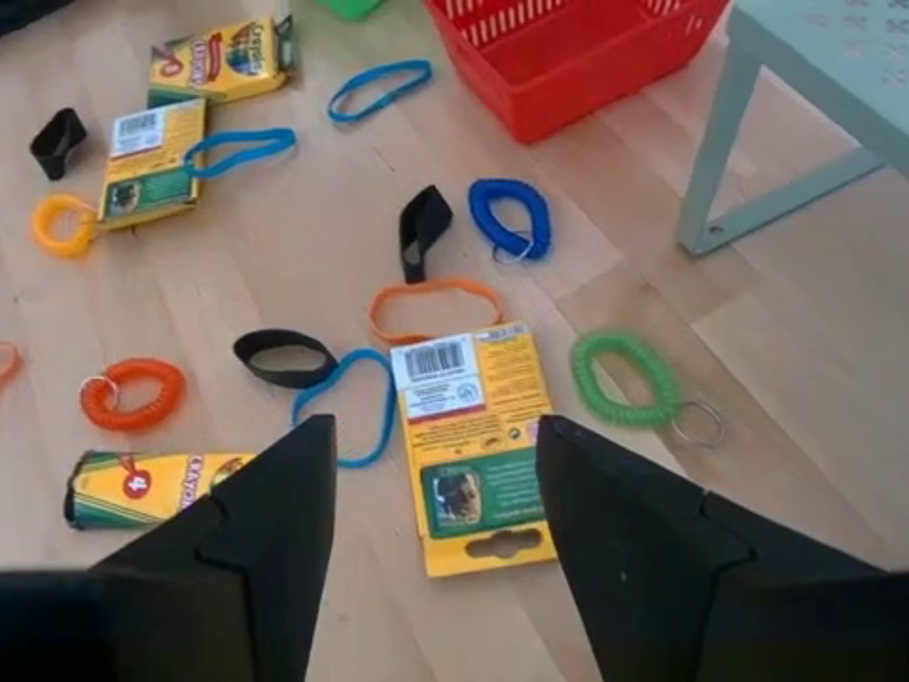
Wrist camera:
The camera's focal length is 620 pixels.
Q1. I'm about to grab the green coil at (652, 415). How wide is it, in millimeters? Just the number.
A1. 46

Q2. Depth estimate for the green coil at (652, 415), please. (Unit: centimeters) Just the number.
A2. 28.3

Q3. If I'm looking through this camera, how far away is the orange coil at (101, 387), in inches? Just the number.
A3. 13.7

